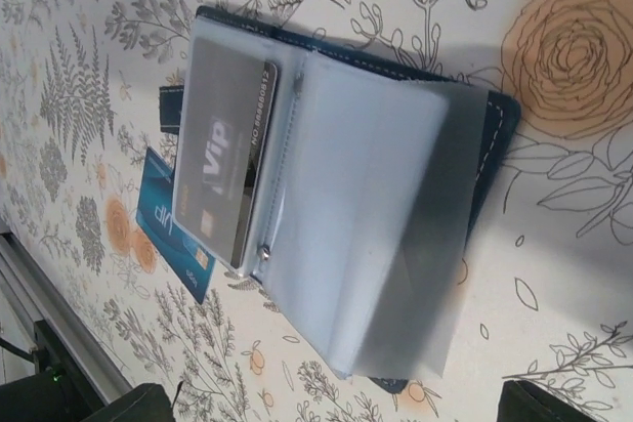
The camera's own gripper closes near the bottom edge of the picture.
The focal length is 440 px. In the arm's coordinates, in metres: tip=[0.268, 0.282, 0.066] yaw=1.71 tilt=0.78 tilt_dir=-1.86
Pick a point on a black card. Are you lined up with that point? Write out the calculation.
Black card: pixel (234, 77)
Where the gripper would land, going straight down: (464, 337)
Offset right in the picture ≈ -0.089 m
Offset up in the picture ≈ 0.089 m
Picture right, in the arm's axes = (cos(yaw), sin(yaw)) = (cos(1.71), sin(1.71)) = (-0.139, 0.990)
Picture up, in the arm's axes = (-sin(yaw), cos(yaw)) = (-0.990, -0.139)
Move = offset right · picture right + offset up · picture up = -0.089 · (-0.139, 0.990) + 0.089 · (-0.990, -0.139) = (-0.076, -0.100) m
New position = tip + move = (0.268, 0.282) + (-0.076, -0.100) = (0.192, 0.182) m
Distance to move = √((-0.076)² + (-0.100)²) = 0.126 m
Lined up (within 0.02 m)? 0.126 ≥ 0.02, so no
